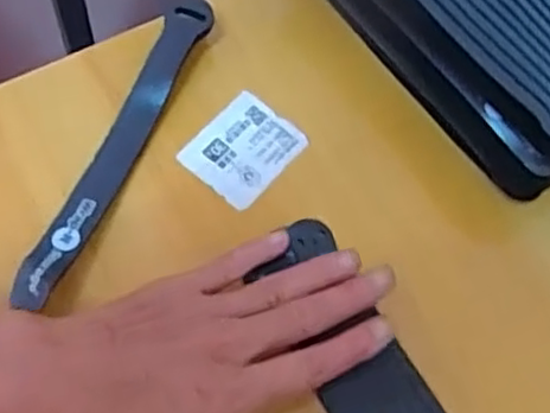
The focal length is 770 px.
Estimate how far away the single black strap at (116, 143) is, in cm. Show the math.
Endpoints: (204, 0), (23, 309)
Real size ≈ 19.0 cm
Size in the image = sqrt((204 - 23)^2 + (309 - 0)^2) = 358 px
Distance = focal length * real size / size in the image = 770 * 19.0 / 358 = 40.9 cm
